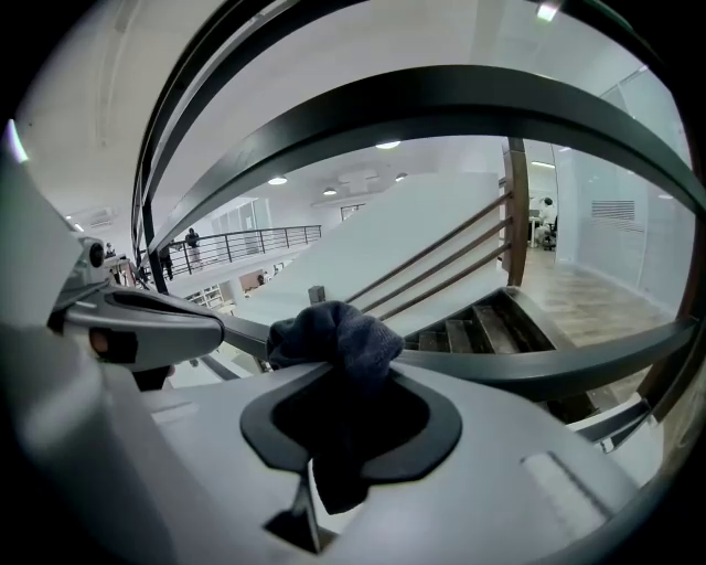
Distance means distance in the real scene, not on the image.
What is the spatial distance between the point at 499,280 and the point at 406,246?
88.3 centimetres

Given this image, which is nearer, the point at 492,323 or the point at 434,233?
the point at 492,323

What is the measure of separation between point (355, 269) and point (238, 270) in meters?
4.286

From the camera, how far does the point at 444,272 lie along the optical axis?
1371 millimetres

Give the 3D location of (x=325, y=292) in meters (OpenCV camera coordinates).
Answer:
(-0.364, 0.185, 1.948)

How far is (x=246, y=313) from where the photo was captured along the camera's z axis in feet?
9.519

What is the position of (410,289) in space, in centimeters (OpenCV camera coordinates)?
(51.6, 11.7, 153.2)

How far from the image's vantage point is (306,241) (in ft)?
24.771

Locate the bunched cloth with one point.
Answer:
(337, 334)

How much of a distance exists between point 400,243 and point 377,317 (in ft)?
2.662

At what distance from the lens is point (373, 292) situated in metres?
1.696

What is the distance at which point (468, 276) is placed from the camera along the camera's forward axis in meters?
1.290

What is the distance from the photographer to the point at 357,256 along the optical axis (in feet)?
5.473

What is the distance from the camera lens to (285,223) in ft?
21.034

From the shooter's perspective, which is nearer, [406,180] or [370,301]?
[406,180]

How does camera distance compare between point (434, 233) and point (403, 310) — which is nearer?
point (434, 233)

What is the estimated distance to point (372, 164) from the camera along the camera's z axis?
5494mm

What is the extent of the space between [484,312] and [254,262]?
5.660m

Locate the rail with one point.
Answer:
[552,359]
